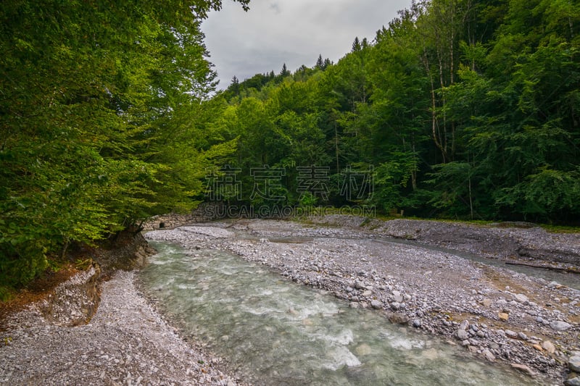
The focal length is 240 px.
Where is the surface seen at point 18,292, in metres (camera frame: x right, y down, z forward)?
(-4.93, 1.80, 4.31)

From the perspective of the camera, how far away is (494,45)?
53.3 ft

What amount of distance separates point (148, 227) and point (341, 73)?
2718cm

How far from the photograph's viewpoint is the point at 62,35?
2.60 meters

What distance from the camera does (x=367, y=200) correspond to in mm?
19594

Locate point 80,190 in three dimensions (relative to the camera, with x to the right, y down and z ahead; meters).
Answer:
(-2.19, -0.02, 2.49)

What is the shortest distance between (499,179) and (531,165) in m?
1.94

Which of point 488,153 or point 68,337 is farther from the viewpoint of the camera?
point 488,153

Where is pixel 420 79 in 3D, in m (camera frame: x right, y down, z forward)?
(9.89, -8.65, 18.02)

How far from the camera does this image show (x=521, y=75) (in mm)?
11812

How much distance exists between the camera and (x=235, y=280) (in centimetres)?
802

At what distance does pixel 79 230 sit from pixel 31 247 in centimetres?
106

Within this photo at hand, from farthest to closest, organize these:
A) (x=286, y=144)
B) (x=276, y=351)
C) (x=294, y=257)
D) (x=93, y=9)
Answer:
(x=286, y=144)
(x=294, y=257)
(x=276, y=351)
(x=93, y=9)

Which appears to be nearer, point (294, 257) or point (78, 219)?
point (78, 219)

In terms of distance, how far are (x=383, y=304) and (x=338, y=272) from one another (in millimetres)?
2291

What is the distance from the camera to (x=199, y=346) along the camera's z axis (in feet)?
14.9

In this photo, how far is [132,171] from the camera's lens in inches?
130

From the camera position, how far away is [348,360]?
14.0 feet

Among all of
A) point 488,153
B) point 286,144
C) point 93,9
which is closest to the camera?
point 93,9

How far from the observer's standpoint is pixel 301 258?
9.99m

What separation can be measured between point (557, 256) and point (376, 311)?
8.64 metres

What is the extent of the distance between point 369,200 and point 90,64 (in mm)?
18886

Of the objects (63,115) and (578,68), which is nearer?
(63,115)
